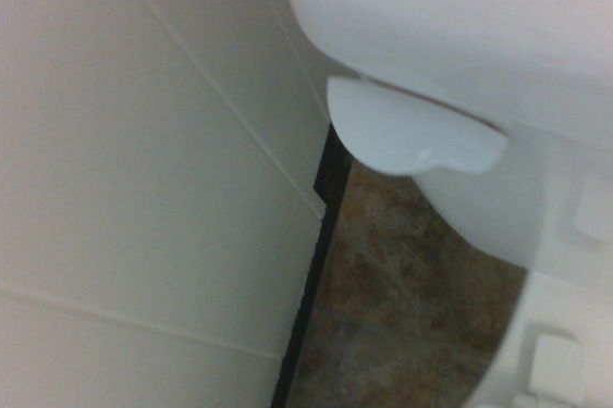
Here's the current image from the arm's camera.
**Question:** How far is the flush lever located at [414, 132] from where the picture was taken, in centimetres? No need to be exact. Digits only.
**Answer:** 25

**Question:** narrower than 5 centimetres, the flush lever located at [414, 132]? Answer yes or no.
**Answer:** Yes

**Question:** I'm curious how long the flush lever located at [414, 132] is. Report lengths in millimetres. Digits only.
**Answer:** 68

